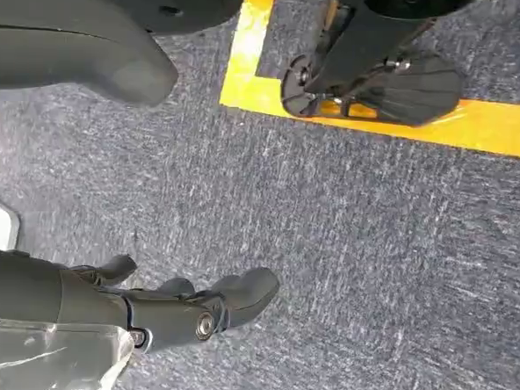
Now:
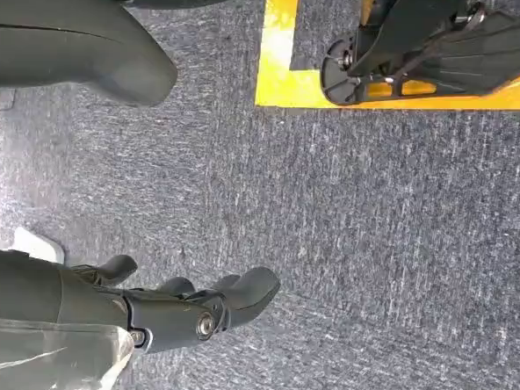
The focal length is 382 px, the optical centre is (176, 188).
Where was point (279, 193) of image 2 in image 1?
[231, 190]
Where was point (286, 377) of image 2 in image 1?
[216, 359]
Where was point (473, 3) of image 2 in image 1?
[401, 52]
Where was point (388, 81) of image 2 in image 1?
[337, 101]
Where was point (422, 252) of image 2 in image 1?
[346, 259]
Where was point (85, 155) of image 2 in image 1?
[51, 128]
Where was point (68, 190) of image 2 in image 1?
[30, 160]
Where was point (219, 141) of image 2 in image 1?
[182, 133]
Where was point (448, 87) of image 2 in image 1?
[387, 115]
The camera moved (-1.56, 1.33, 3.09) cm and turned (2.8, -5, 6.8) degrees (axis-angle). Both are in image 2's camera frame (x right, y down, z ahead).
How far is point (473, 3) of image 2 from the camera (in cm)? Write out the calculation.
In image 1: (401, 52)
Lens distortion: small
Without the rotation = (401, 52) rotated by (-2.8, 5, -6.8) degrees = (426, 37)
Shift in x = 426 - 473 = -47 px
Pixels from centre = 426 - 176 = 250 px
Depth = (focal length · move right - pixels from centre · move ahead) / shift = (382 · (-1.56) - 250 · 3.09) / (-47) = (-595.92 - 772.5) / (-47) = -1368.42 / (-47) = 29.1 cm
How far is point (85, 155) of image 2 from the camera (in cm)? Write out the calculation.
In image 1: (51, 128)
Lens distortion: small
Without the rotation = (51, 128) rotated by (-2.8, 5, -6.8) degrees = (83, 161)
Shift in y = 161 - 155 = 6 px, too small to triangulate
Depth by eye ≈ 101.7 cm
